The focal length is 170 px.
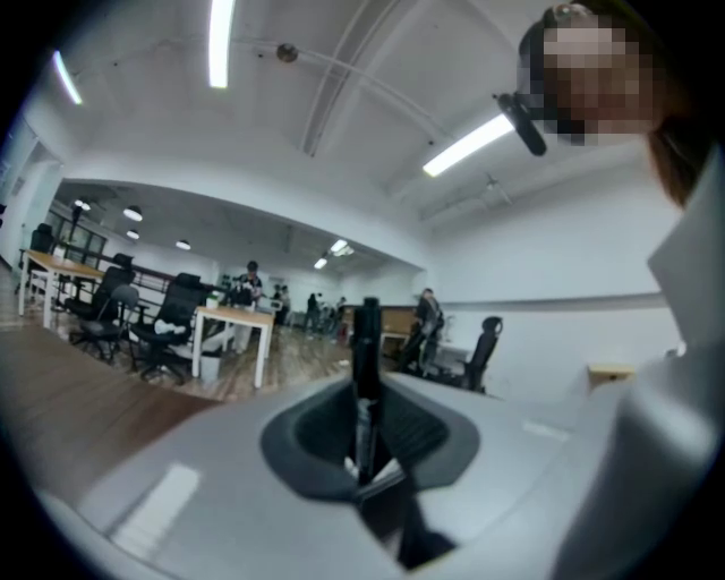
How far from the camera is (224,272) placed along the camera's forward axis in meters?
4.80

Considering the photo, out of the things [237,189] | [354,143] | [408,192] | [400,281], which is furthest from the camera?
[400,281]

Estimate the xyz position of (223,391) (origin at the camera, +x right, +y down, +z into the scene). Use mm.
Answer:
(-1308, 945, 1188)

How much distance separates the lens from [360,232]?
2.66m

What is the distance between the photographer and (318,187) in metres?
2.36

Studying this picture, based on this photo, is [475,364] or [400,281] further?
[400,281]

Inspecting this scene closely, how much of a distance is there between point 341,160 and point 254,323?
279.9cm

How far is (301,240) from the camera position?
5387 mm

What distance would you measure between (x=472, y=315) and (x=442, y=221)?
199.1 cm

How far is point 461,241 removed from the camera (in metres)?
2.89

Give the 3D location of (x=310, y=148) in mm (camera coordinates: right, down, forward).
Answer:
(-834, -2230, 2173)

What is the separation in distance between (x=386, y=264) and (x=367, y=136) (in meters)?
3.24

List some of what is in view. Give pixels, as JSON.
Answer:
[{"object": "marker", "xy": [366, 351]}]

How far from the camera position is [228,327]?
7.306ft

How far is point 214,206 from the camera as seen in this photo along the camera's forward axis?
11.835ft

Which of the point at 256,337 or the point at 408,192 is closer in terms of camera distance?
the point at 408,192

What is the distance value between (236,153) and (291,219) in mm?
1422

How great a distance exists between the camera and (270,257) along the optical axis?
5.39 metres
